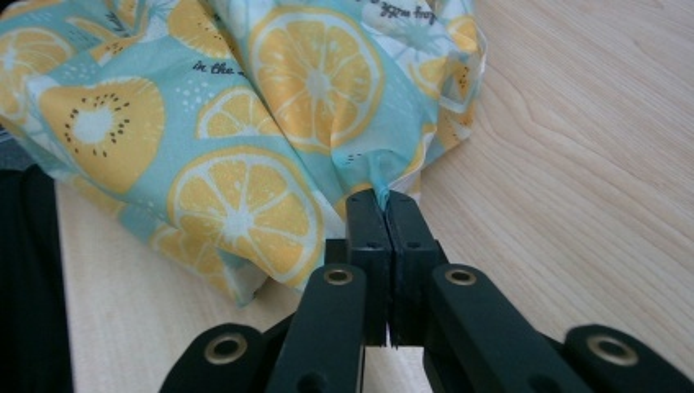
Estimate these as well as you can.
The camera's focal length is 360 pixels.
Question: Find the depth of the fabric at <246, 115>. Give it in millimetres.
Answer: Somewhere near 126 mm.

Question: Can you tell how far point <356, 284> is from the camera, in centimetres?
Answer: 6.9 cm or so.

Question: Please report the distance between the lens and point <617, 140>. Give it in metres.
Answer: That's 0.191 m.

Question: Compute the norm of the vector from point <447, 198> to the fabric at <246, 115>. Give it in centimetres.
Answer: My estimate is 10.4 cm.

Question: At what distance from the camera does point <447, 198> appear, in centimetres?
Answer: Estimated at 17.7 cm.

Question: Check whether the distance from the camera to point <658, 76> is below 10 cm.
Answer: no

